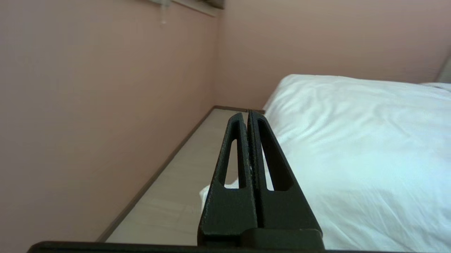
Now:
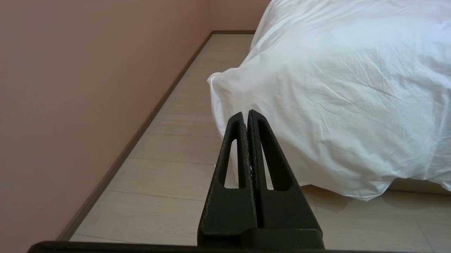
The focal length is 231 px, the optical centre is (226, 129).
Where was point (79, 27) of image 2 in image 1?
[73, 116]
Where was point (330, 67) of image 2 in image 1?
[340, 205]
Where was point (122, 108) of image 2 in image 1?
[102, 196]
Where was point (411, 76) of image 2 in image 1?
[436, 233]
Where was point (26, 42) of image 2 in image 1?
[3, 138]
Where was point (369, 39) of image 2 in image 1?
[382, 178]
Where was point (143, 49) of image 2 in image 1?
[140, 130]
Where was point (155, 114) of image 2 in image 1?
[140, 196]
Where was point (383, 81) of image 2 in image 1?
[403, 232]
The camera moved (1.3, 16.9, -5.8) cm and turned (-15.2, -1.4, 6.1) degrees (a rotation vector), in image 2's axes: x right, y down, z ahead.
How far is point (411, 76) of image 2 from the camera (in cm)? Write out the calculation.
In image 1: (436, 233)
Lens distortion: small
Without the rotation = (436, 233) rotated by (15.2, 1.4, -6.1) degrees = (438, 146)
Shift in y = 146 - 76 = 70 px
Pixels from centre = 146 - 129 = 17 px
Depth = (focal length * move down - pixels from centre * move ahead) / shift = (231 * 16.9 - 17 * (-5.8)) / 70 = (3903.9 - (-98.6)) / 70 = 4002.5 / 70 = 57.2 cm
